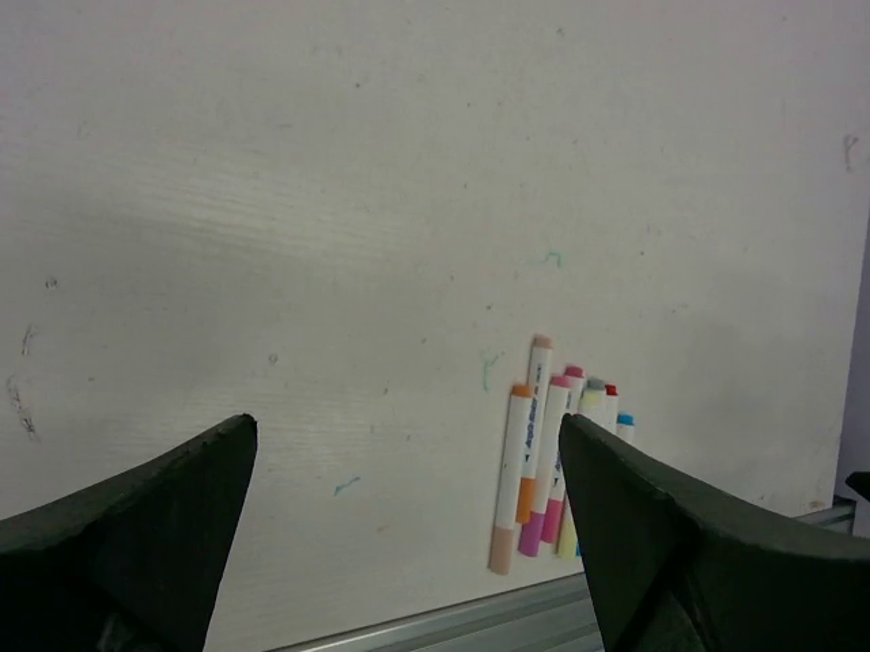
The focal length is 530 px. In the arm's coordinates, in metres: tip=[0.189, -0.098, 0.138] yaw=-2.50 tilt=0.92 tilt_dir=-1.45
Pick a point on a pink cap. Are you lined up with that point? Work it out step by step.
Pink cap: pixel (530, 534)
Where the gripper would land if lowered straight down: (274, 362)
Error right in the picture ≈ 0.166 m
Error up in the picture ≈ -0.127 m
Picture right, in the arm's axes = (cos(yaw), sin(yaw)) = (cos(-2.50), sin(-2.50)) = (-0.801, -0.598)
Picture up, in the arm's axes = (-sin(yaw), cos(yaw)) = (0.598, -0.801)
Move = error right × picture right + error up × picture up = 0.166 × (-0.801, -0.598) + (-0.127) × (0.598, -0.801) = (-0.209, 0.002) m
Target = tip + move = (0.189, -0.098) + (-0.209, 0.002) = (-0.020, -0.096) m
Length of the move = √((-0.209)² + 0.002²) = 0.209 m
Lined up (within 0.02 m)? 0.209 ≥ 0.02, so no
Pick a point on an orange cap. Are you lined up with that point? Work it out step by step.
Orange cap: pixel (526, 499)
Where the gripper would land if lowered straight down: (274, 362)
Error right in the picture ≈ 0.160 m
Error up in the picture ≈ -0.101 m
Picture right, in the arm's axes = (cos(yaw), sin(yaw)) = (cos(-2.50), sin(-2.50)) = (-0.801, -0.598)
Picture up, in the arm's axes = (-sin(yaw), cos(yaw)) = (0.598, -0.801)
Move = error right × picture right + error up × picture up = 0.160 × (-0.801, -0.598) + (-0.101) × (0.598, -0.801) = (-0.189, -0.015) m
Target = tip + move = (0.189, -0.098) + (-0.189, -0.015) = (0.000, -0.113) m
Length of the move = √((-0.189)² + (-0.015)²) = 0.190 m
Lined up (within 0.02 m)? 0.190 ≥ 0.02, so no
